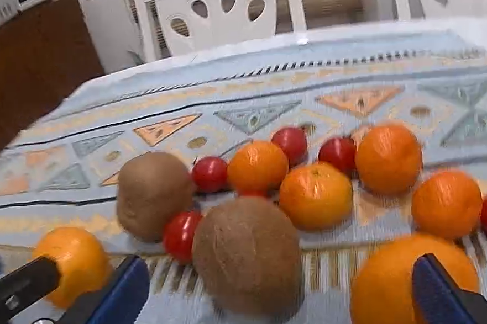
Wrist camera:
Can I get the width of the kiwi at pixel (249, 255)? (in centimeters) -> 5.5 cm.
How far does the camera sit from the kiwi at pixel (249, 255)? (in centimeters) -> 15.0 cm.
